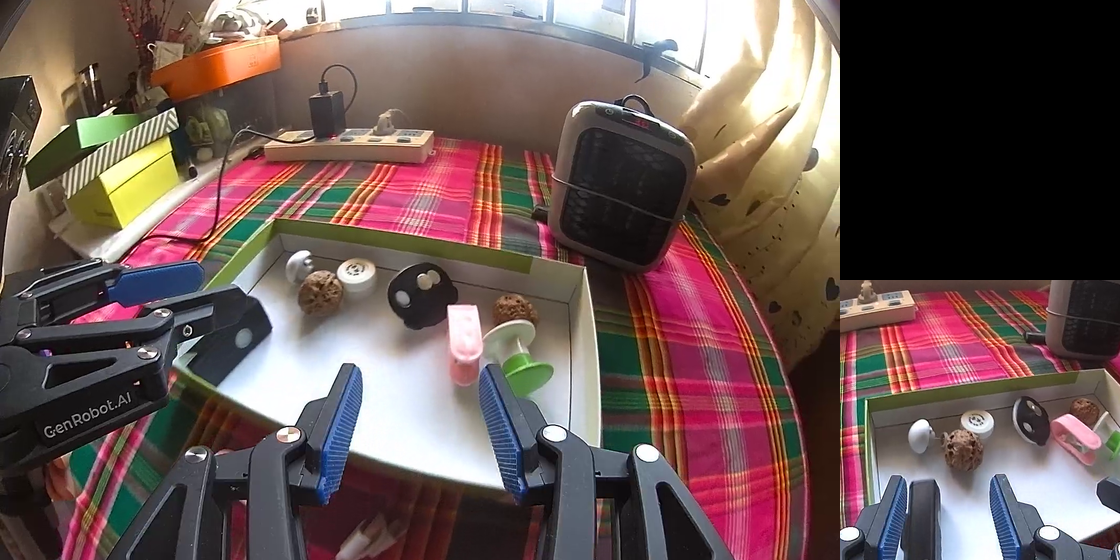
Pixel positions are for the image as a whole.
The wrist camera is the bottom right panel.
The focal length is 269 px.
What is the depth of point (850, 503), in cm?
18.2
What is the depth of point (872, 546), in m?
0.073
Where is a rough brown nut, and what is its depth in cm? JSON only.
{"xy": [963, 453], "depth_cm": 18.5}
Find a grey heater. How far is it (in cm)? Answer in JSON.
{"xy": [1091, 310], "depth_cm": 26.8}
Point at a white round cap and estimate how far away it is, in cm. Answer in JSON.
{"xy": [978, 423], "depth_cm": 21.3}
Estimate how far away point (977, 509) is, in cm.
18.1
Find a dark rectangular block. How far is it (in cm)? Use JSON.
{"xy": [924, 523], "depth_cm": 14.5}
